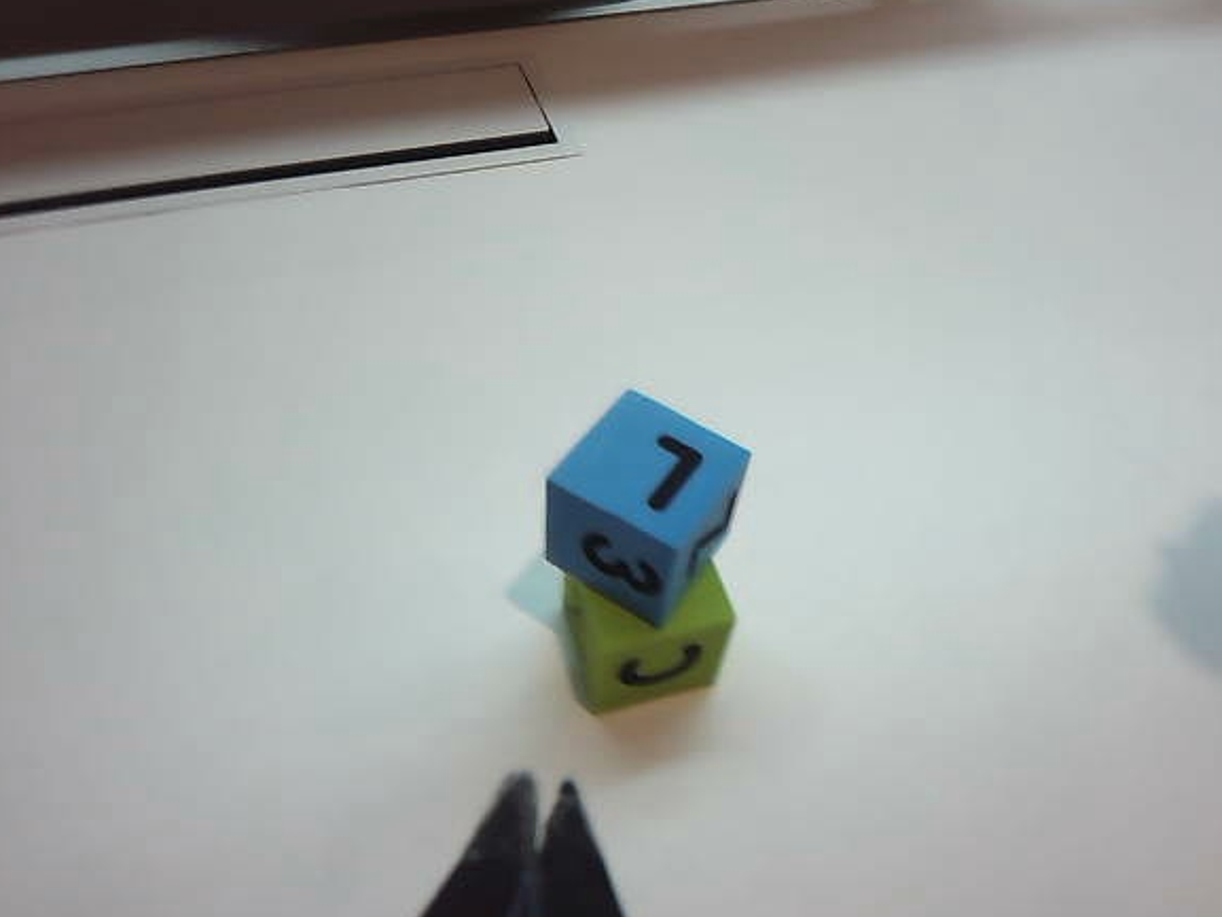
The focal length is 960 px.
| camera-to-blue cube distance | 306 mm |
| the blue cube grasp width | 62 mm |
